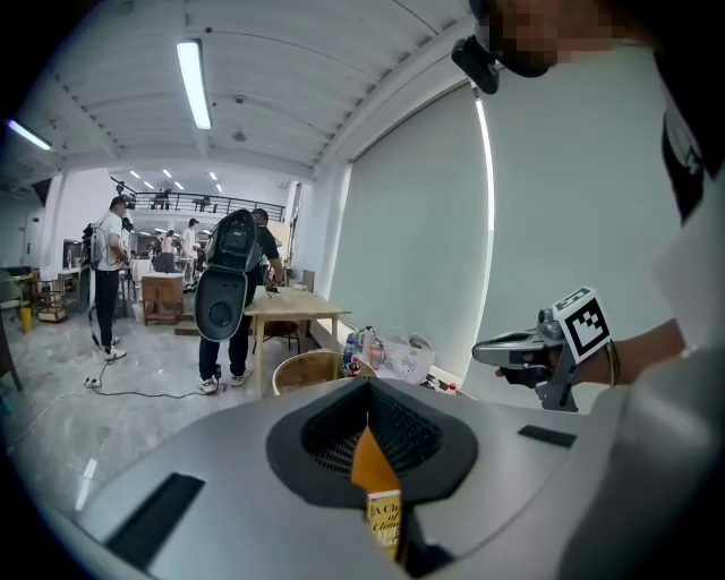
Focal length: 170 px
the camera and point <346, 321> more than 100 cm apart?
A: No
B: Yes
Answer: B
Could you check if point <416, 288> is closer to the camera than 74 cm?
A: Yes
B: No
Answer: B
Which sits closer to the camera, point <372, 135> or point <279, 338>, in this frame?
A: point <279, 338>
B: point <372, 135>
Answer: B
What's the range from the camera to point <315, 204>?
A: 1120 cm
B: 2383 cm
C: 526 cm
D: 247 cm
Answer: D
